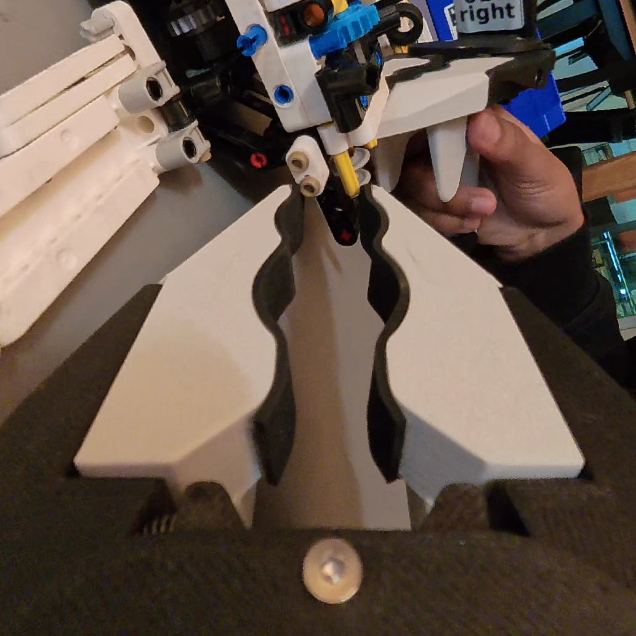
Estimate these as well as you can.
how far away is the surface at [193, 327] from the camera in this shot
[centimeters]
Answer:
It's about 8.7 cm away.
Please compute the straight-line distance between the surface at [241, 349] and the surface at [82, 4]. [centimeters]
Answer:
Close to 10.8 cm.
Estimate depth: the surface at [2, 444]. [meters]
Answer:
It's 0.072 m away.
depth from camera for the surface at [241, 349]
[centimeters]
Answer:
Its depth is about 8.3 cm.
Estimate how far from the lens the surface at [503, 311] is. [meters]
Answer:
It's about 0.088 m away.
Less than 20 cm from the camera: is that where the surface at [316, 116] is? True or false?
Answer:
True
